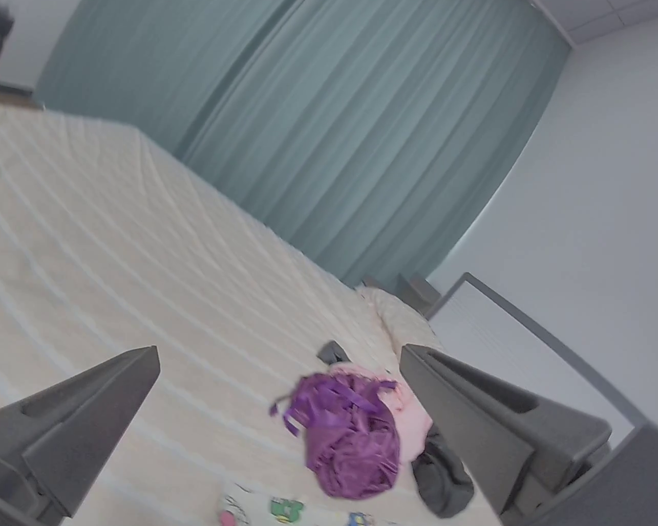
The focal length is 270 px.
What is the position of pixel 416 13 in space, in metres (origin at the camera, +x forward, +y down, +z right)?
(1.186, -1.479, 0.623)

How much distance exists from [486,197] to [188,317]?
1863mm

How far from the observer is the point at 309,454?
39.2cm

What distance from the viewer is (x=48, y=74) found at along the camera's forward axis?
943 mm

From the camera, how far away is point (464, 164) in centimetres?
156.0

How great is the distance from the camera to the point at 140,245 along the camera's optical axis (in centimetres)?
49.0

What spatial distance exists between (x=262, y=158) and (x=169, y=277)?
1.116 metres

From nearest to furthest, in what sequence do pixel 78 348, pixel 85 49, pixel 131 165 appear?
1. pixel 78 348
2. pixel 131 165
3. pixel 85 49

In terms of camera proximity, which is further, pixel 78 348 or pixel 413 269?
pixel 413 269

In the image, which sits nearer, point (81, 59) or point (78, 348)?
point (78, 348)

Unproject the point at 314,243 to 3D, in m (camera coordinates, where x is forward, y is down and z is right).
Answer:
(1.614, -0.119, -0.085)

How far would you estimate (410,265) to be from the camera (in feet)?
5.968

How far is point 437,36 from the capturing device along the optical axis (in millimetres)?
1249

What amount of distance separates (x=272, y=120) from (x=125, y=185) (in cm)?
98.7

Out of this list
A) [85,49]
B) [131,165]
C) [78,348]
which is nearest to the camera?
[78,348]

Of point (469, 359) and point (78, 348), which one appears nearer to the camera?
point (78, 348)

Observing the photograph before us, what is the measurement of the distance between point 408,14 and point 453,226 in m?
1.379

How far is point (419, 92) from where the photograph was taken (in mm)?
1368

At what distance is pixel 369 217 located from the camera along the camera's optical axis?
5.236ft

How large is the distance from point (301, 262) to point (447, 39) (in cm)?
162.8

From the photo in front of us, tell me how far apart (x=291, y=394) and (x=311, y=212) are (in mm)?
1192

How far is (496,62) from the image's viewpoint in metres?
1.333

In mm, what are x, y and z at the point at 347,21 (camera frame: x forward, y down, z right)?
(1172, -1380, 177)
